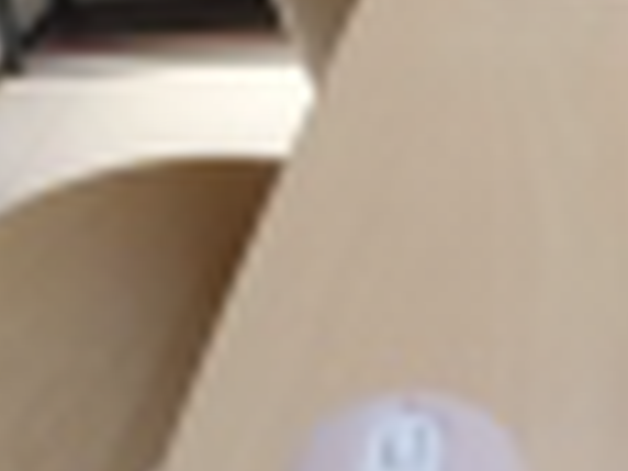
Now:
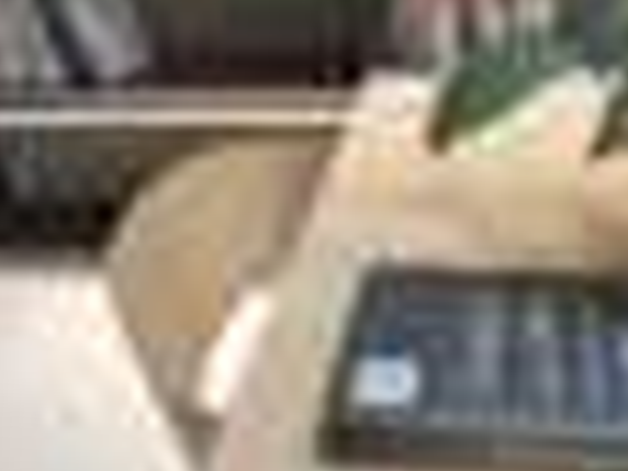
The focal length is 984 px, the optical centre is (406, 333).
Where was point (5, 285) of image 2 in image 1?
[74, 79]
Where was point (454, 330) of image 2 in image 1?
out of view
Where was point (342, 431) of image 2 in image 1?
out of view
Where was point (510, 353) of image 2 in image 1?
out of view
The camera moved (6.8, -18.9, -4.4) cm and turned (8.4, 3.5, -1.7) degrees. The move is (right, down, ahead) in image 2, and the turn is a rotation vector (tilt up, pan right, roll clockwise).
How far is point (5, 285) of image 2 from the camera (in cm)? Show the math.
Same point in image 1: (74, 79)
Lens distortion: too large to triangulate
Depth ≈ 227.8 cm
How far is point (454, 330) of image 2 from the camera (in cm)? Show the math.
Same point in image 1: out of view, so can't triangulate
Depth ≈ 62.8 cm
